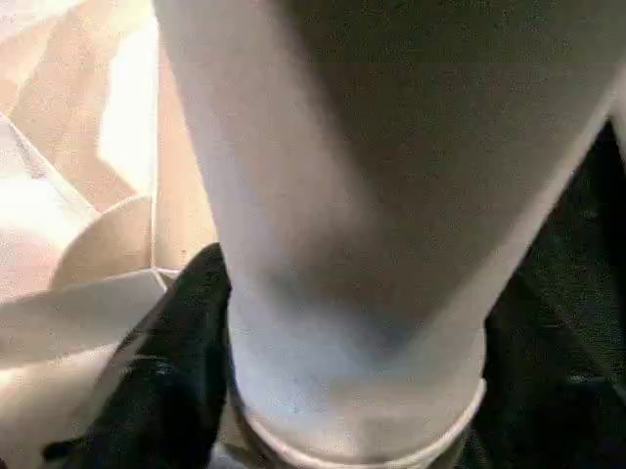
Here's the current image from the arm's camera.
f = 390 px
- Tell me if the spot at (376, 67) is nearer to the camera than 5.5 centimetres. Return a boolean.
- True
- the depth at the spot at (420, 85)? A rough figure will do. Don't use digits.
- Four centimetres
- Given the spot at (454, 103) and the spot at (320, 437), return the one farther from the camera.
- The spot at (320, 437)
- Next, the distance between the spot at (322, 405) and the spot at (376, 67). A rough figure will do. Don't use digits.
- Six centimetres
- Along the viewing direction, how far away is the spot at (322, 405)? A rough figure will do. Don't use digits.
- Seven centimetres
